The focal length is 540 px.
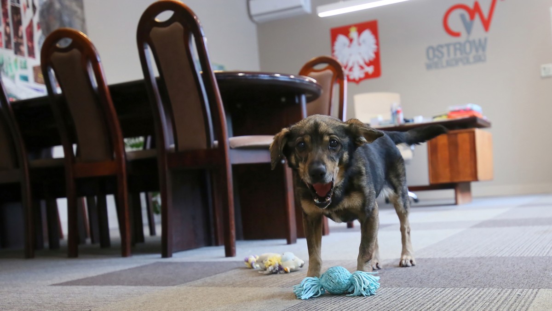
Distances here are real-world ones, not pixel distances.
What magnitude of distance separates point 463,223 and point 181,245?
5.56 ft

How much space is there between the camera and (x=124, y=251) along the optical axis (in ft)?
9.21

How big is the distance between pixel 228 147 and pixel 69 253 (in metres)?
1.17

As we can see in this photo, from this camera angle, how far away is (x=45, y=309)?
1532 mm

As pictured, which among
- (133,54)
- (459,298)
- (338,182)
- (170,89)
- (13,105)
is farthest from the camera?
(133,54)

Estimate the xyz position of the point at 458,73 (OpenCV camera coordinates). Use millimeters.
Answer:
(2440, -1093, 7277)

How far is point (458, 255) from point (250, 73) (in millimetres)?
1302

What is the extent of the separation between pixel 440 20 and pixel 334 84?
4.10 metres

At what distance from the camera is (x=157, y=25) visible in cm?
257

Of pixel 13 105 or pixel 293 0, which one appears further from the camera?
pixel 293 0

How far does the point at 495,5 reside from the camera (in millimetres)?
7031

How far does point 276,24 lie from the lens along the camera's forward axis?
8.59m

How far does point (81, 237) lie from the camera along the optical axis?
4172mm

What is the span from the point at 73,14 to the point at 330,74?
2.97 metres

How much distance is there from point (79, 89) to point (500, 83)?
578 centimetres

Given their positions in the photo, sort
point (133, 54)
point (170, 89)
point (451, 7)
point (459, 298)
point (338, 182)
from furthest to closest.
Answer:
point (451, 7) → point (133, 54) → point (170, 89) → point (338, 182) → point (459, 298)

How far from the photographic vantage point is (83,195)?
317 cm

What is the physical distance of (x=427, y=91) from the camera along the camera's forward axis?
24.5ft

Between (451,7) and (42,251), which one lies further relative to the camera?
(451,7)

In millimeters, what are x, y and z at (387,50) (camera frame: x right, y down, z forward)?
(1583, -1492, 7719)

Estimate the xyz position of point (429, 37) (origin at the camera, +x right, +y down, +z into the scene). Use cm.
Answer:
(211, -161, 745)

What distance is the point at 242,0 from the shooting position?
8438 millimetres

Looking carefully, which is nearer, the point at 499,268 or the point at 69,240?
the point at 499,268
